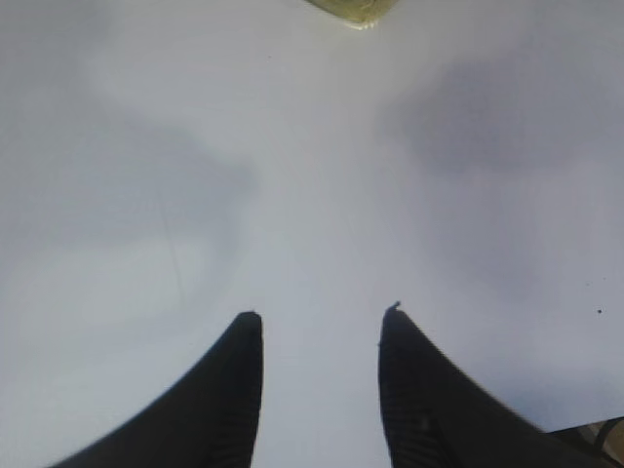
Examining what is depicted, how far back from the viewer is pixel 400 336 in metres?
0.102

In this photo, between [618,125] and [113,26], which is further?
[618,125]

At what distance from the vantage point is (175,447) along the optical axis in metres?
0.066

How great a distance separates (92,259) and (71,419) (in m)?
0.093

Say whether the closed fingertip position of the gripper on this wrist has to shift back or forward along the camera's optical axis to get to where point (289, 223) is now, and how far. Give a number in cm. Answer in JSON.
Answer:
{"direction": "forward", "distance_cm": 16.7}

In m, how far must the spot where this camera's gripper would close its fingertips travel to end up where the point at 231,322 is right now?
0.175

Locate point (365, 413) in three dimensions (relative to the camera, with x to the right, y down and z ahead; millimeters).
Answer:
(32, 119, 294)

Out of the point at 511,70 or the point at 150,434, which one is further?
the point at 511,70

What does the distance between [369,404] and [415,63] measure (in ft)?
0.688

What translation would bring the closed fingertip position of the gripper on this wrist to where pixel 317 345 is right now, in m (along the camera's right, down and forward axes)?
(0.001, 0.045, 0.170)

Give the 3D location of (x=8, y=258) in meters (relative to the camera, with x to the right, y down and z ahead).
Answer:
(-0.172, 0.023, 0.274)

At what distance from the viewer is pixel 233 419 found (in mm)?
85

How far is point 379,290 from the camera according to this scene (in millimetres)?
293

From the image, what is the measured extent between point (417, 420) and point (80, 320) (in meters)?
0.247

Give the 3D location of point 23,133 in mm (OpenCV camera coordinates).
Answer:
(-163, -48, 274)

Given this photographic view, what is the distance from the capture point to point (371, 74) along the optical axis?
0.958 feet

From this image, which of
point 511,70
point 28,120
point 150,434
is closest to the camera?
point 150,434

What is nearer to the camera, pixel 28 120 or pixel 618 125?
pixel 28 120

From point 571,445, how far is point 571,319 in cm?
8.2

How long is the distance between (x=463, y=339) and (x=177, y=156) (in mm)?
206

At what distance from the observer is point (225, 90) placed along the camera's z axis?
0.931 feet

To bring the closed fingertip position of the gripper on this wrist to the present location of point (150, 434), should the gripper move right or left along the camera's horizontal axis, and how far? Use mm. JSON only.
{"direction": "left", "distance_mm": 25}

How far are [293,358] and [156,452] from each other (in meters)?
0.231

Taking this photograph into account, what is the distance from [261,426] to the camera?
28.9 cm

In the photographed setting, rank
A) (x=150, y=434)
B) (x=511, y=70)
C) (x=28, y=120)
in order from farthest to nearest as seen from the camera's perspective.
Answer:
(x=511, y=70), (x=28, y=120), (x=150, y=434)

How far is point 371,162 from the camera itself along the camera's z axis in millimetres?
292

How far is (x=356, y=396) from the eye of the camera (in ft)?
0.962
